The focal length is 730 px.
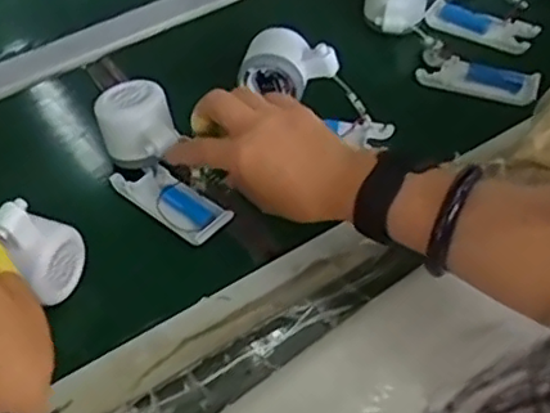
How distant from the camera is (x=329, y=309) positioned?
1.669 ft

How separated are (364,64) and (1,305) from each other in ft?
1.560

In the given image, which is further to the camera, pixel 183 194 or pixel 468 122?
pixel 468 122

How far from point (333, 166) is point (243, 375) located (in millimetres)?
151

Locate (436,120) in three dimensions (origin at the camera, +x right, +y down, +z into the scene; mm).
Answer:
(157, -83, 732)

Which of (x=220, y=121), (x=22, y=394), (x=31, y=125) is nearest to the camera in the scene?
(x=22, y=394)

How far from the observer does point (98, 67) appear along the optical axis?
0.699 metres

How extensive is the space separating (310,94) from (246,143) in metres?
0.165

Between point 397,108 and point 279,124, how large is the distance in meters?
0.274

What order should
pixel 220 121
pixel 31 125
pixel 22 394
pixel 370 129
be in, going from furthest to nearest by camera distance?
pixel 31 125
pixel 370 129
pixel 220 121
pixel 22 394

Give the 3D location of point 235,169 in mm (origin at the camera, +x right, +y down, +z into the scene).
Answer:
(-28, -25, 499)

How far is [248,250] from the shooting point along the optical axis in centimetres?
55.6

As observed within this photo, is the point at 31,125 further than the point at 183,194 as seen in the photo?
Yes

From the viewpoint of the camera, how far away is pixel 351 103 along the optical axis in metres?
0.635

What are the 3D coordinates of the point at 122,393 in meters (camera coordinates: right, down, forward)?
(-0.101, 0.123, 0.466)

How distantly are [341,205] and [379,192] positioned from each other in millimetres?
33

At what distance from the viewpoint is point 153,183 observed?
580 millimetres

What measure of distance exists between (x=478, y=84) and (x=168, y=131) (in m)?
0.291

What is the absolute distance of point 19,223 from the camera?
0.468 metres

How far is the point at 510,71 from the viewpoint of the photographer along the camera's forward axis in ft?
2.240

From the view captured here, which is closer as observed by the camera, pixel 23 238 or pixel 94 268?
pixel 23 238

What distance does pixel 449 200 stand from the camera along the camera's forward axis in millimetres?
440

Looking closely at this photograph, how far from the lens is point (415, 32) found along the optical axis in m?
0.686
